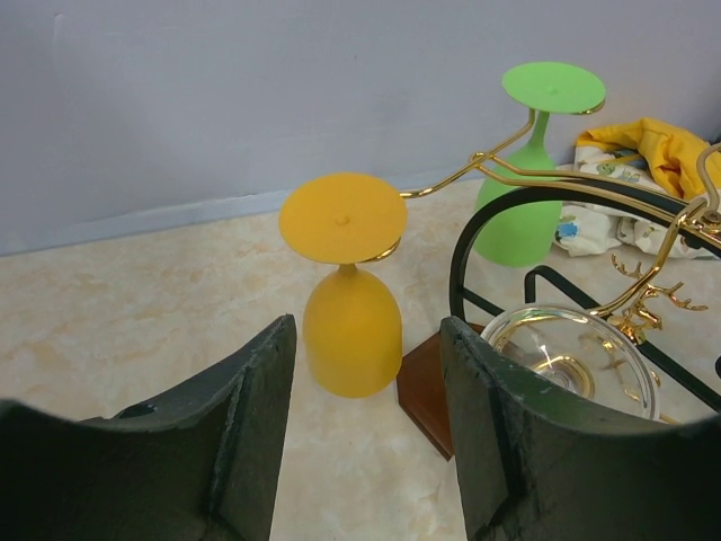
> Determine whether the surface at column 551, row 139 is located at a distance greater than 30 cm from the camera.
Yes.
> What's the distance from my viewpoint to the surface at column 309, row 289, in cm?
53.0 cm.
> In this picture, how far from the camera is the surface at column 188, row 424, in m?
0.065 m.
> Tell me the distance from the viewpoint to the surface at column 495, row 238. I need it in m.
0.421 m.
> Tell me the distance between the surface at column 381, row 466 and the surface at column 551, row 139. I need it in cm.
54.6 cm.
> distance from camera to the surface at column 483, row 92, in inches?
23.3 in.
